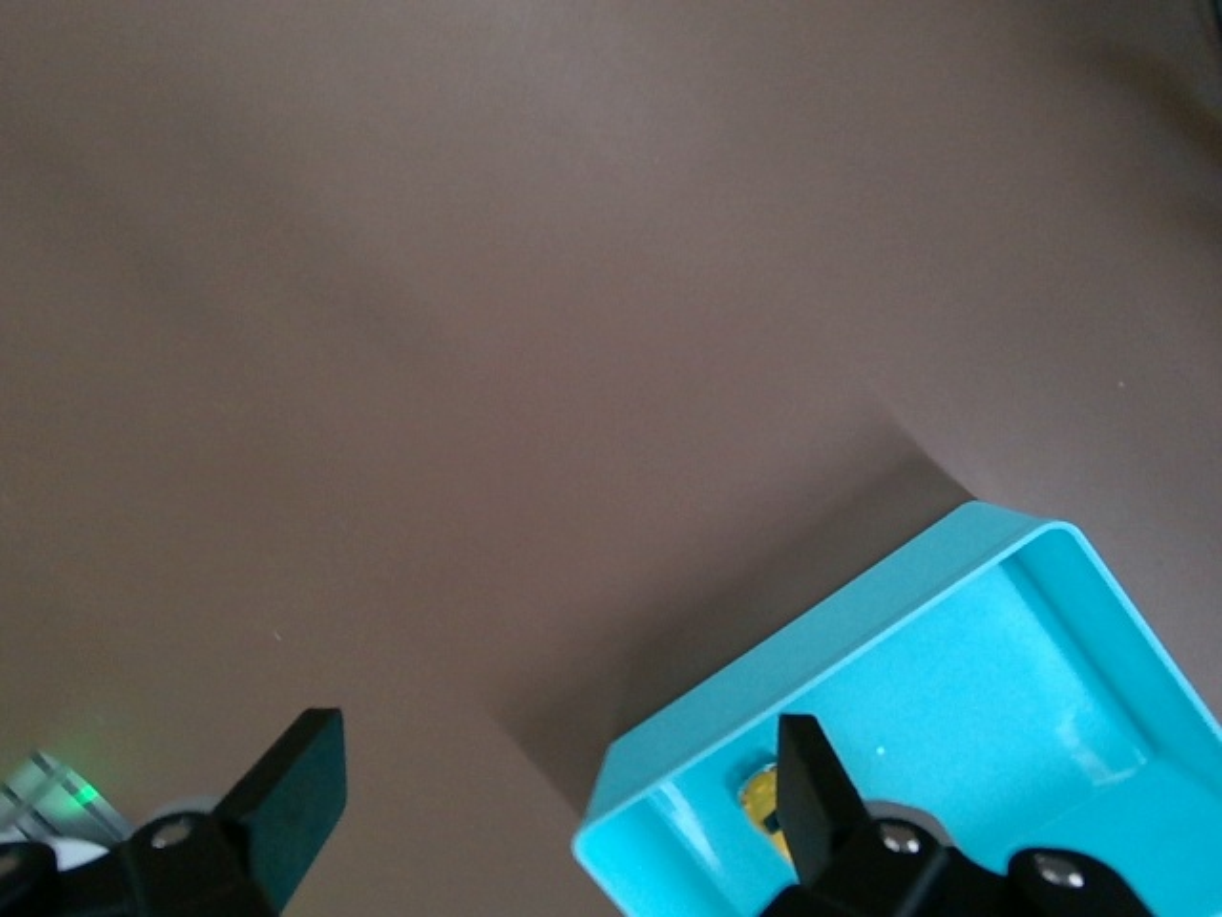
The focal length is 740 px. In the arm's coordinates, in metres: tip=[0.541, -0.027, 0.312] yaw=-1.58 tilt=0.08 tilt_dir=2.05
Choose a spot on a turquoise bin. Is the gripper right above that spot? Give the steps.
Turquoise bin: at (990, 688)
Where the gripper would land: (630, 477)
Error right in the picture ≈ 0.235 m
Error up in the picture ≈ -0.140 m
Picture right, in the arm's axes = (cos(yaw), sin(yaw)) = (cos(-1.58), sin(-1.58)) = (-0.009, -1.000)
Picture up, in the arm's axes = (-sin(yaw), cos(yaw)) = (1.000, -0.009)
Move = error right × picture right + error up × picture up = 0.235 × (-0.009, -1.000) + (-0.140) × (1.000, -0.009) = (-0.142, -0.234) m
Target = tip + move = (0.541, -0.027) + (-0.142, -0.234) = (0.399, -0.261) m
Distance to move = √((-0.142)² + (-0.234)²) = 0.274 m
Lined up (within 0.02 m)? 0.274 ≥ 0.02, so no
